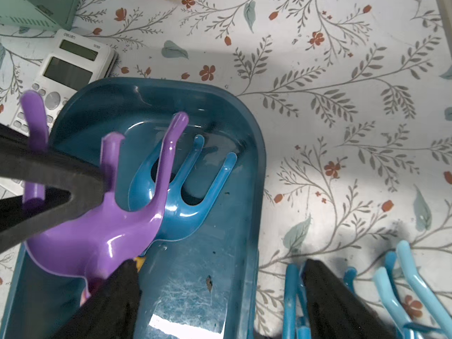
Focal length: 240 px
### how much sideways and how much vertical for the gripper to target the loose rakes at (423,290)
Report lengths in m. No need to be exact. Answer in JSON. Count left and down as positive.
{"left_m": -0.15, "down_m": 0.08}

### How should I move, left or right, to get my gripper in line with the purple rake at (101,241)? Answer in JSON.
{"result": "left"}

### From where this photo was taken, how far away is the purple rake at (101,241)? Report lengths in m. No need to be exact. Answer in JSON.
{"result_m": 0.14}

